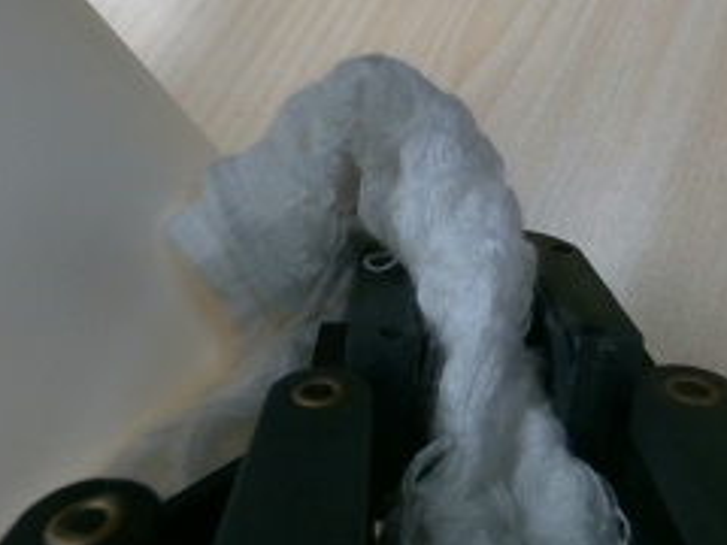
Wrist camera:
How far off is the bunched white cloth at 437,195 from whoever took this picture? roughly 88 mm
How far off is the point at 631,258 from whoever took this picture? roughly 139 mm
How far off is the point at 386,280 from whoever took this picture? roughly 92 mm
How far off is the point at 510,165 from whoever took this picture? roughly 161 mm
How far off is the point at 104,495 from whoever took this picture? roughly 63 mm
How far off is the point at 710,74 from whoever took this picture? roughly 150 mm
